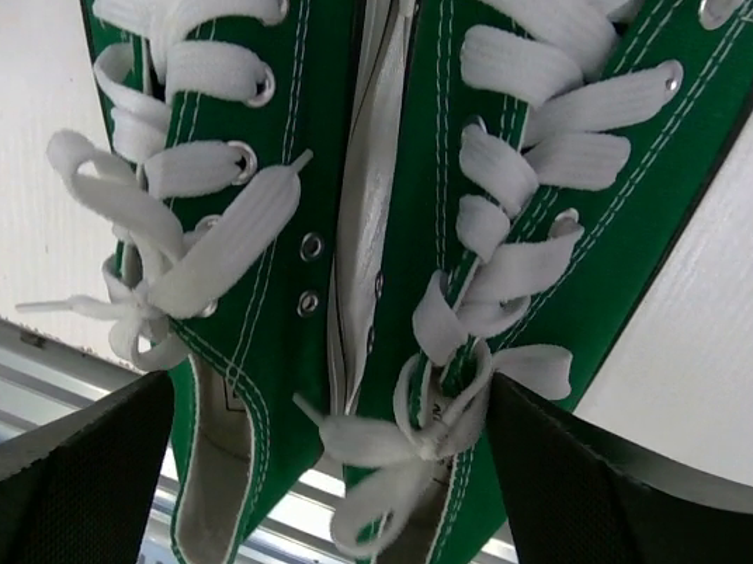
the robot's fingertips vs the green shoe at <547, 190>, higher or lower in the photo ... lower
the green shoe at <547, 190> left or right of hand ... right
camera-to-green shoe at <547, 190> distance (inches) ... 5
